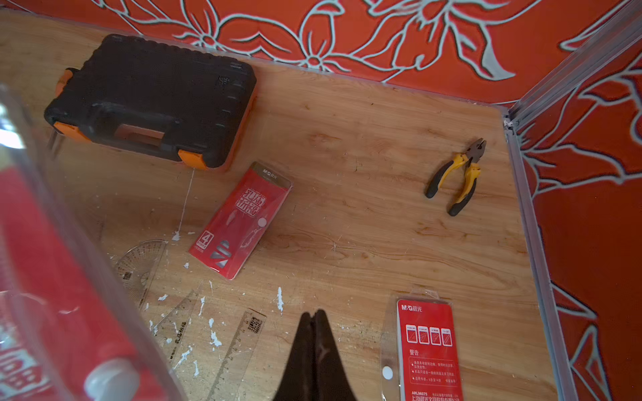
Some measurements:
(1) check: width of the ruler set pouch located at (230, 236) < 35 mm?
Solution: no
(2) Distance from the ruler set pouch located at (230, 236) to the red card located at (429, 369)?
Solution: Around 30.8 cm, point to point.
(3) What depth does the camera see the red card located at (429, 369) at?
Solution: Close to 28.3 cm.
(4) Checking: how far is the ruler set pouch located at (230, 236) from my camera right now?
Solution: Around 32.6 cm.
